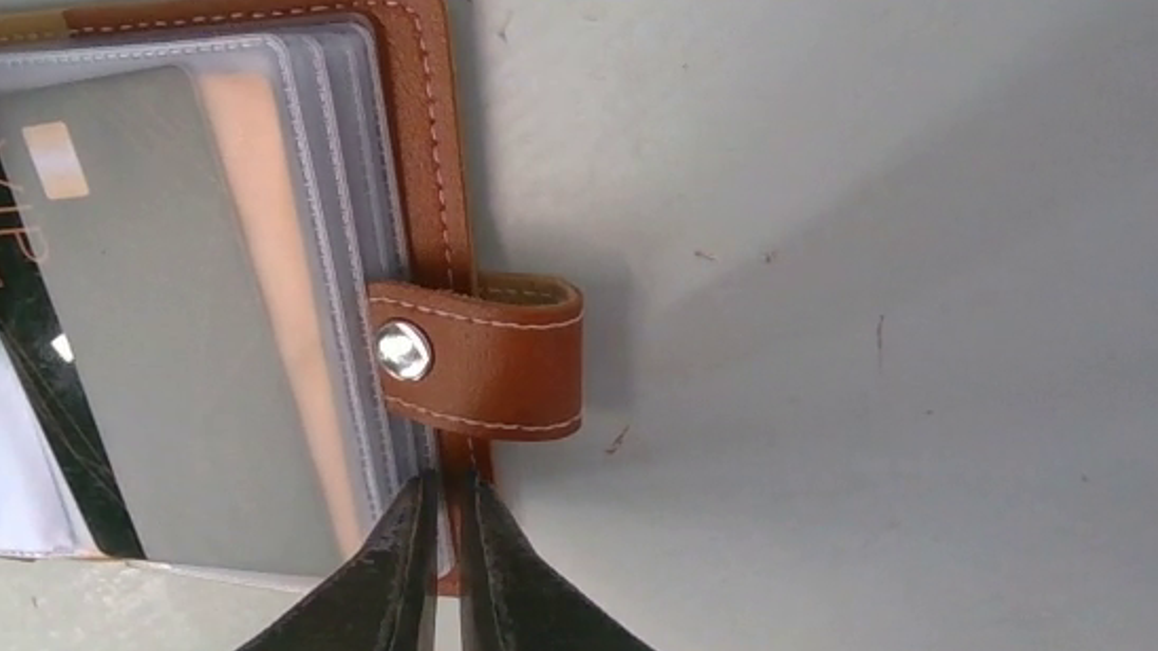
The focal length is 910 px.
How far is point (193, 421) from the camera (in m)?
0.147
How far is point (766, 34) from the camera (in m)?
0.111
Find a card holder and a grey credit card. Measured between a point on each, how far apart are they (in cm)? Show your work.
Card holder: at (358, 32), depth ≈ 11.7 cm
Grey credit card: at (108, 149), depth ≈ 12.7 cm
Gap in the image plane ≈ 3.8 cm
Depth gap = 12.7 - 11.7 = 1.0 cm
Distance = √(gap in the image plane² + depth gap²) = √(3.8² + 1.0²) = 3.9 cm
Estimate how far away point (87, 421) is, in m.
0.156
